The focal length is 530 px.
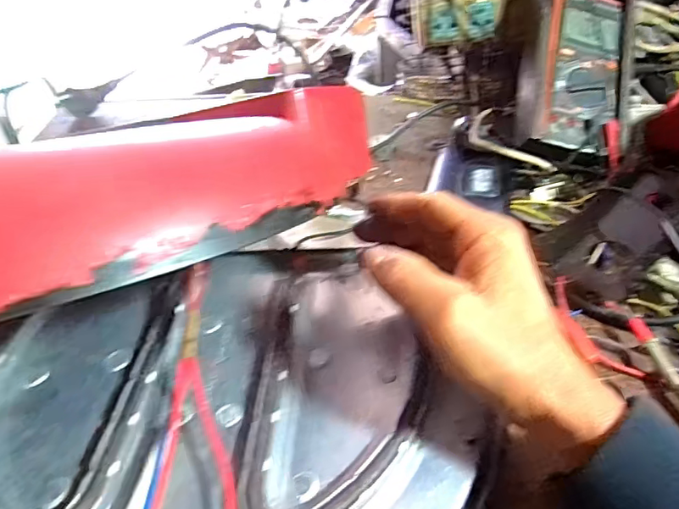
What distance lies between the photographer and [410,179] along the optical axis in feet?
1.723

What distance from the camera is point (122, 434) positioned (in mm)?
287

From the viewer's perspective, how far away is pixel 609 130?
48.3 cm

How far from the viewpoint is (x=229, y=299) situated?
1.192 feet

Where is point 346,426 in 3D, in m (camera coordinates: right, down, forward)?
(0.006, 0.091, 0.295)

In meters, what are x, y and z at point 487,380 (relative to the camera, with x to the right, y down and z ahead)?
(0.066, 0.055, 0.230)

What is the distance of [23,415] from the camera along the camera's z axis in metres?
0.304

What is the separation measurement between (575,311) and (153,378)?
11.15 inches

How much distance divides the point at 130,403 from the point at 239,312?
81mm

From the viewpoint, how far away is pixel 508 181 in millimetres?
499

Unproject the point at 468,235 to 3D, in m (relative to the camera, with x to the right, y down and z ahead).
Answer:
(0.065, -0.010, 0.255)

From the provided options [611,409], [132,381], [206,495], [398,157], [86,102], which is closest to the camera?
[611,409]

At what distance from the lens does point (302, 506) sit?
0.848 ft

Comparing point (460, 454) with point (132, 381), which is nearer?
point (460, 454)

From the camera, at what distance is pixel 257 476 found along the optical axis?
26.3cm

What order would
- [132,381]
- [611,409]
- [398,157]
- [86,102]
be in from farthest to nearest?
[86,102]
[398,157]
[132,381]
[611,409]

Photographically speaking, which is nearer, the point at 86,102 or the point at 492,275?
the point at 492,275

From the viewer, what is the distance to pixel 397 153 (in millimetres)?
558

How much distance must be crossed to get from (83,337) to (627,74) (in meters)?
0.524

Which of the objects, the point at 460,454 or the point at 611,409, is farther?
the point at 460,454

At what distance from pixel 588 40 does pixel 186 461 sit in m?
0.503

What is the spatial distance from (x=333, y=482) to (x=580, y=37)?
0.478 metres

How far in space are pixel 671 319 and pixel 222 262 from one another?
319mm
